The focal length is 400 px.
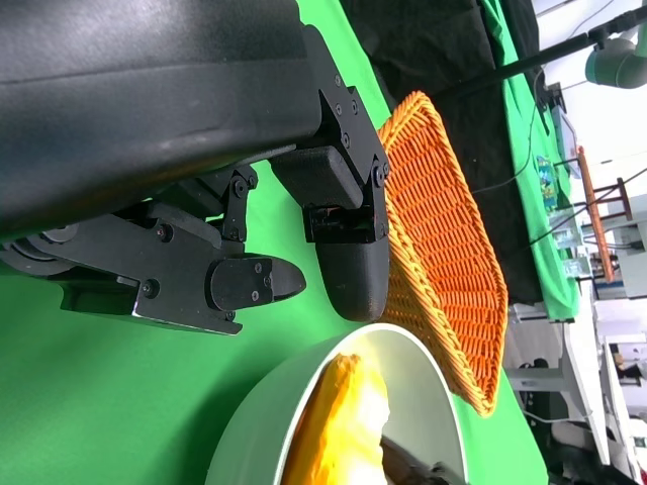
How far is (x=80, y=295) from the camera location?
0.288 ft

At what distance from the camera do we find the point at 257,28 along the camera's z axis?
69 mm

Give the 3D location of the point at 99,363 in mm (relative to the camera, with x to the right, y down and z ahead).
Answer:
(-116, 60, 198)

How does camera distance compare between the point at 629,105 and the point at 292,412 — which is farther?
the point at 629,105

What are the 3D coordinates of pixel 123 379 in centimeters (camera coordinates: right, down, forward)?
(-10.8, 7.1, 20.5)

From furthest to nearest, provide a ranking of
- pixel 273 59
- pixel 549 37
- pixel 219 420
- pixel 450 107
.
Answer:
pixel 549 37
pixel 450 107
pixel 219 420
pixel 273 59

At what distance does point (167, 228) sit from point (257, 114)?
38 millimetres

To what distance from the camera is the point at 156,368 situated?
0.220m

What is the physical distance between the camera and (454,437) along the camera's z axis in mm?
287

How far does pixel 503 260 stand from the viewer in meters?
0.967

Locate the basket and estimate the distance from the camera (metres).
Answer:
(445, 253), 0.478 metres

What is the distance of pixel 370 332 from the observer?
23.8 centimetres

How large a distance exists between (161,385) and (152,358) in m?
0.016

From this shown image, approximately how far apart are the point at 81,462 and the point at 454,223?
39.9cm

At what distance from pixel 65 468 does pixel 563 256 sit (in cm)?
106.1

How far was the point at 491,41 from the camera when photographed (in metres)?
0.740

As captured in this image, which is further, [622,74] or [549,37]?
[549,37]

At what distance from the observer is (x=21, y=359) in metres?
0.174
